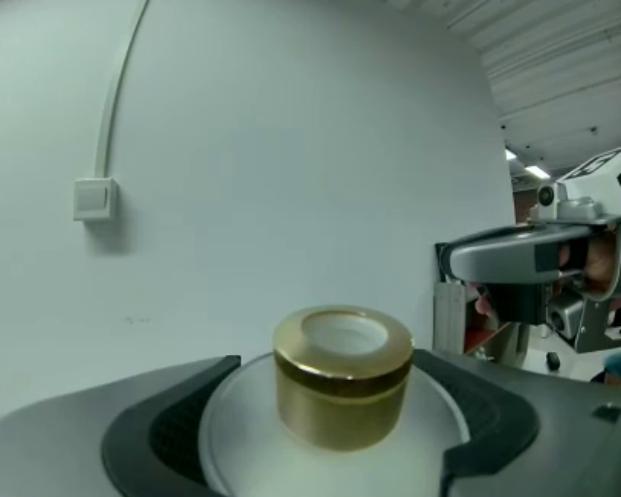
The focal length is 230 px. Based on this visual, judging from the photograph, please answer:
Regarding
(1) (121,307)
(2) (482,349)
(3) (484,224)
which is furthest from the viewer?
(3) (484,224)

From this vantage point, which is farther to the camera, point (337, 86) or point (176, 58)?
point (337, 86)

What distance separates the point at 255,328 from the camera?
0.546 metres

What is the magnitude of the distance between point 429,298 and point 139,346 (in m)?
0.906

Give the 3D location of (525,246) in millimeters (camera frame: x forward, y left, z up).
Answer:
(111, -135, 1)

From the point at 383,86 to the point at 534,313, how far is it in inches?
34.61

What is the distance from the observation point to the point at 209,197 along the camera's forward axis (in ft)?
1.661

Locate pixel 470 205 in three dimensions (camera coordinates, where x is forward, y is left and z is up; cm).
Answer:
(92.2, -74.5, 20.5)

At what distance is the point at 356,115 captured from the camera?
26.28 inches

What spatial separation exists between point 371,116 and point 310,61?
0.266 meters

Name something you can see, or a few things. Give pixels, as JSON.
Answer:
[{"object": "gold cap", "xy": [344, 375]}]

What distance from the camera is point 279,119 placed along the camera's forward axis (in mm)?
570

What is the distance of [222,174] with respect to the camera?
1.692 ft

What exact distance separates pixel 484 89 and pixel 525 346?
5.451 feet

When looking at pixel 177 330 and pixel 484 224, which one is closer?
pixel 177 330

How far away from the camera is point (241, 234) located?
53.5cm

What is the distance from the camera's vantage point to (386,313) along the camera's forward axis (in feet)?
2.322

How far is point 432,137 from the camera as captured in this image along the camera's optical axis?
2.683 ft
